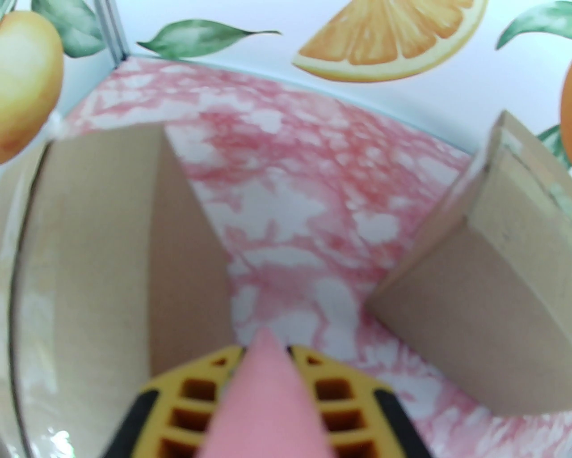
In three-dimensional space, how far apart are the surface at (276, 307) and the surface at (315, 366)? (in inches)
7.3 in
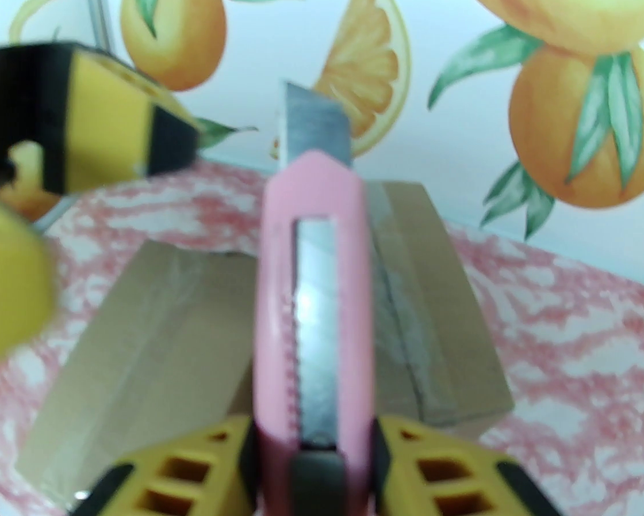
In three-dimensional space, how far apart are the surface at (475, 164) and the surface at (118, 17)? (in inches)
28.4 in
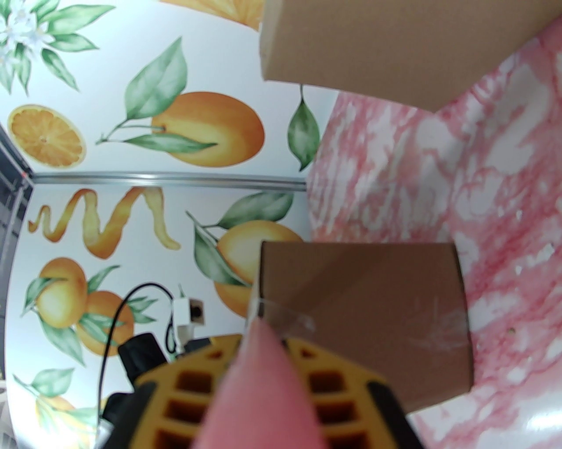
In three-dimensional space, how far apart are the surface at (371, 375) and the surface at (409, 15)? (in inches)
6.7 in
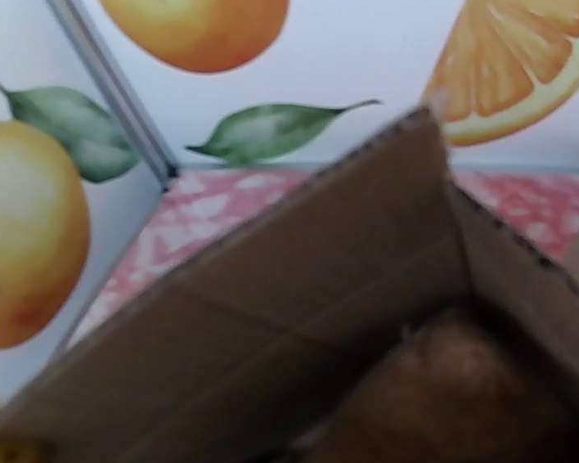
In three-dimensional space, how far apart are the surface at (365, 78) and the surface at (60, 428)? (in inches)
19.4 in
